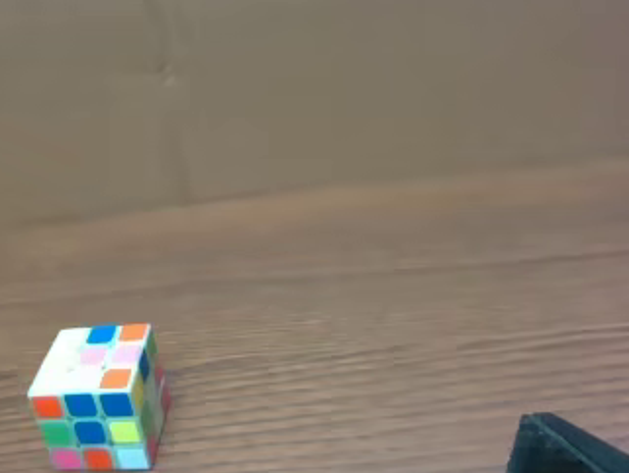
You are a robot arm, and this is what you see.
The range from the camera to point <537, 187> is 0.597 meters.
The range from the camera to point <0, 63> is 0.547 meters.
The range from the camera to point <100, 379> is 0.315 meters.
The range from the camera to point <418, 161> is 0.625 meters.
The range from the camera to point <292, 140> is 0.606 meters.
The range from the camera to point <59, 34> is 0.542 meters.
